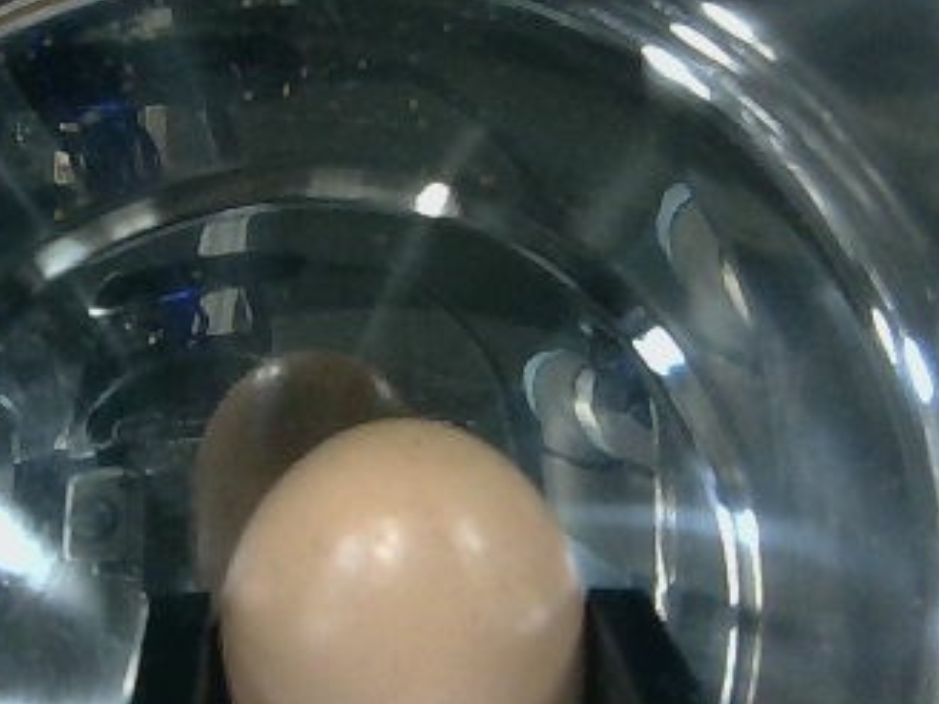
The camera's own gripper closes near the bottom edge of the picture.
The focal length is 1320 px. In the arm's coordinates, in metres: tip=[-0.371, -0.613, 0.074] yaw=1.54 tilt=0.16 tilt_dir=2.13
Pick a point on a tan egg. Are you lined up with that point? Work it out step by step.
Tan egg: pixel (402, 599)
Spot straight below the gripper: (393, 671)
Offset right in the picture: about -0.004 m
Offset up in the picture: about 0.017 m
Picture right, in the arm's axes = (cos(yaw), sin(yaw)) = (cos(1.54), sin(1.54)) = (0.031, 1.000)
Picture up, in the arm's axes = (-sin(yaw), cos(yaw)) = (-1.000, 0.031)
Move = offset right * picture right + offset up * picture up = -0.004 * (0.031, 1.000) + 0.017 * (-1.000, 0.031) = (-0.017, -0.003) m
Target = tip + move = (-0.371, -0.613) + (-0.017, -0.003) = (-0.388, -0.616) m
Length of the move = sqrt((-0.017)^2 + (-0.003)^2) = 0.017 m
Lined up (within 0.02 m)? 0.017 < 0.02, so yes
